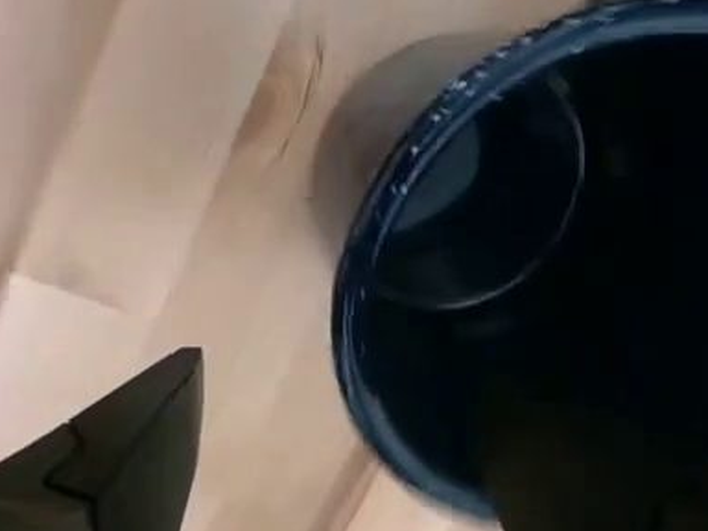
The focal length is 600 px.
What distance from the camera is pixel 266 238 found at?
18.3cm

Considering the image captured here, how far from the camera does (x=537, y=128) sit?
0.183 m

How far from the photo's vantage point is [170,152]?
0.625 ft

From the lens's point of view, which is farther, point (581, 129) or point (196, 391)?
point (581, 129)

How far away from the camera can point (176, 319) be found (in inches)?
7.33

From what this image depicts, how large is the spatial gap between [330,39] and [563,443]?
0.419 feet

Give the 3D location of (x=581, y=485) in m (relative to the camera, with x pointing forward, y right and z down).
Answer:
(0.077, 0.028, 0.027)

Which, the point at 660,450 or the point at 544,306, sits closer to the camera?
the point at 660,450

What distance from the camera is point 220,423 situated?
0.202m

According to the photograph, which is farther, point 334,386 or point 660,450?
point 334,386

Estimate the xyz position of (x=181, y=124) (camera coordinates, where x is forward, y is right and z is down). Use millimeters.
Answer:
(188, -56, -46)

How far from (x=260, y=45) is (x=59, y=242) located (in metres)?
0.093

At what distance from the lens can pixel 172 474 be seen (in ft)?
0.265

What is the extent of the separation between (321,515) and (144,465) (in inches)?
6.80

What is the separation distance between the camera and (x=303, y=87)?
17.0 cm

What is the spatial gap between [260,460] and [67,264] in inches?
3.81

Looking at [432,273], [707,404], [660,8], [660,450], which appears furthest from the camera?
[432,273]

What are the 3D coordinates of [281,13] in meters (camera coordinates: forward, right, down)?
(0.171, -0.021, -0.073)

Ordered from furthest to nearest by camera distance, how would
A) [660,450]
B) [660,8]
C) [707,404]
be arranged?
[707,404], [660,8], [660,450]

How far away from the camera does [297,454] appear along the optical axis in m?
0.213

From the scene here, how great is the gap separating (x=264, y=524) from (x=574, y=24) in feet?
0.641

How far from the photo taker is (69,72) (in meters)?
0.174

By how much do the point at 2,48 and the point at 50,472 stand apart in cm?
15.7
